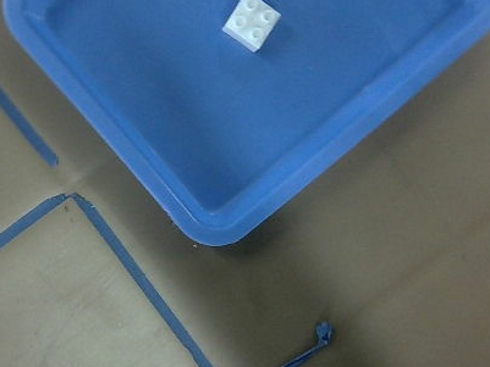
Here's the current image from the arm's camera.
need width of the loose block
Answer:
34 millimeters
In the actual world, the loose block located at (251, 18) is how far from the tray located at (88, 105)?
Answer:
147 millimeters
